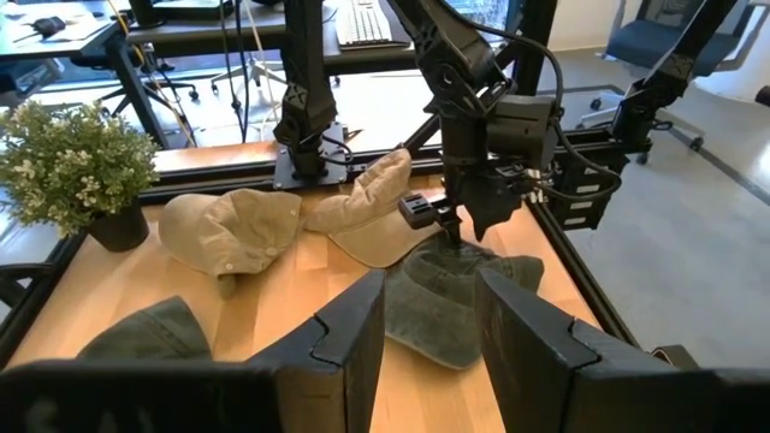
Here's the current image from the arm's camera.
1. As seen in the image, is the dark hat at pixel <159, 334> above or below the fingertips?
below
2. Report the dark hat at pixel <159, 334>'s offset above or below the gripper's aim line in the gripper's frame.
down: 21.6 cm
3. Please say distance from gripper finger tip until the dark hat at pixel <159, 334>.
43.8 cm
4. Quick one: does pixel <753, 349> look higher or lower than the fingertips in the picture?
lower
